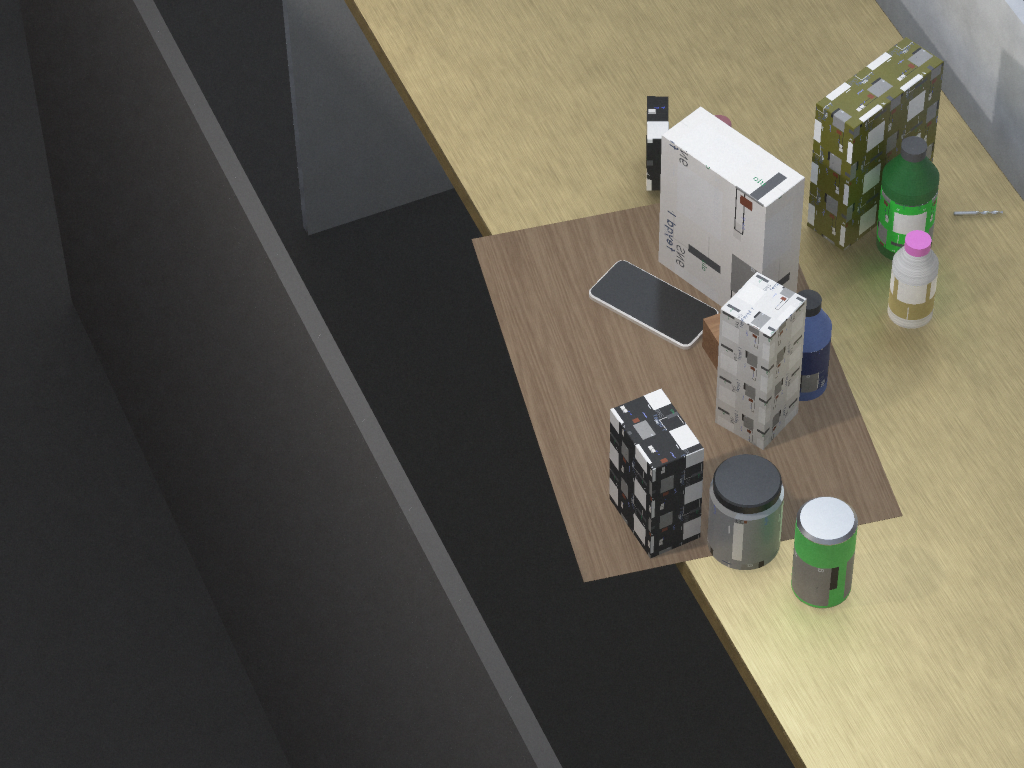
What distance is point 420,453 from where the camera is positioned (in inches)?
184.31

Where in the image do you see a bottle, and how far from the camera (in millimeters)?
(913, 282), 3850 millimeters

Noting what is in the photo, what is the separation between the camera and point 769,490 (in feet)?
11.845

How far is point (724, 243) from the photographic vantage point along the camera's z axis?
3.853 metres

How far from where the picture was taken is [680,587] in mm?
4523

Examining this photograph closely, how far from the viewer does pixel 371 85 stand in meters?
4.782

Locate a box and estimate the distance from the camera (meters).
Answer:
(655, 138), 3.994 meters

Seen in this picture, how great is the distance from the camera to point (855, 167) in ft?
12.762

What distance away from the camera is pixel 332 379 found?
3.292 metres

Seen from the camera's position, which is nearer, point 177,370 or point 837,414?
point 837,414

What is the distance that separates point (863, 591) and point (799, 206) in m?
0.456

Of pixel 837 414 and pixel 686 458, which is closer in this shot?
pixel 686 458

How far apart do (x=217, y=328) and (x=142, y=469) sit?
0.900 meters

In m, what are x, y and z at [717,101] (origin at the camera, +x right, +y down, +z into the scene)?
(0.256, -0.352, 4.159)

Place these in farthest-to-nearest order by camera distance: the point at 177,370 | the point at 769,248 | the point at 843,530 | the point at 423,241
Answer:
the point at 423,241, the point at 177,370, the point at 769,248, the point at 843,530

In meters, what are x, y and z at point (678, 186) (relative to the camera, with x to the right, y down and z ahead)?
(0.192, -0.228, 3.857)

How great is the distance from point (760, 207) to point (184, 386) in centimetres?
82.4

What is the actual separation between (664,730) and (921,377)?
74.0 centimetres

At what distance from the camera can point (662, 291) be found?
12.937ft
